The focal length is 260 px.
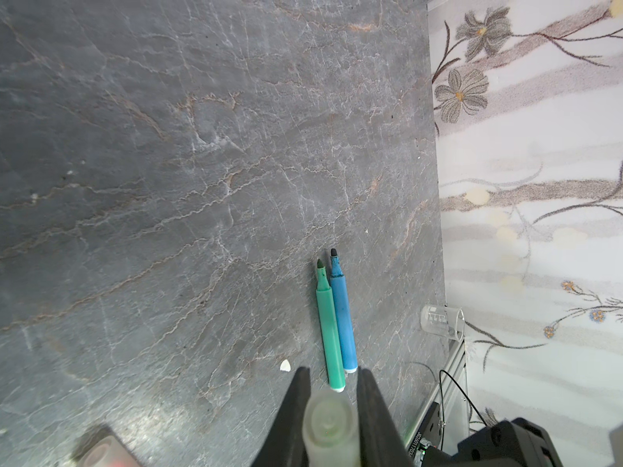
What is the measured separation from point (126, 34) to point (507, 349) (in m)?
0.753

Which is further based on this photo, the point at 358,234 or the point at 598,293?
the point at 598,293

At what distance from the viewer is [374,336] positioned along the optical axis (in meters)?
0.321

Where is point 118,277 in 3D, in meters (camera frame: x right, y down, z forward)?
(-0.097, 0.021, 0.143)

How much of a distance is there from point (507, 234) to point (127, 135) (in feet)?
2.049

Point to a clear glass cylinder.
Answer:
(443,323)

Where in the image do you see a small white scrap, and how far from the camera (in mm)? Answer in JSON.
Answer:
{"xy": [284, 366], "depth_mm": 217}

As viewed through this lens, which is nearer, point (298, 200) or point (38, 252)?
point (38, 252)

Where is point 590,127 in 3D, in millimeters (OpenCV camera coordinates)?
(472, -168, 397)

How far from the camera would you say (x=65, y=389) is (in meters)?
0.130

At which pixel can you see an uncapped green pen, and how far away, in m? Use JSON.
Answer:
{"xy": [329, 336], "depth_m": 0.240}

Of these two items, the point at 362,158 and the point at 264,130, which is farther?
the point at 362,158

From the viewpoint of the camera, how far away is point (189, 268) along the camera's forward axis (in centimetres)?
16.7

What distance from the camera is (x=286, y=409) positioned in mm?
73

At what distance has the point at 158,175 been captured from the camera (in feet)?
0.510

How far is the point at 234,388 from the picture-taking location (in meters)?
0.187

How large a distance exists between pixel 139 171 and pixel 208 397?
0.440 feet

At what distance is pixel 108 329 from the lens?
140 mm

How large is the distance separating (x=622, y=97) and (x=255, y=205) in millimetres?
588

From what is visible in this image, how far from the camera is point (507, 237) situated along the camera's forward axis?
510 millimetres
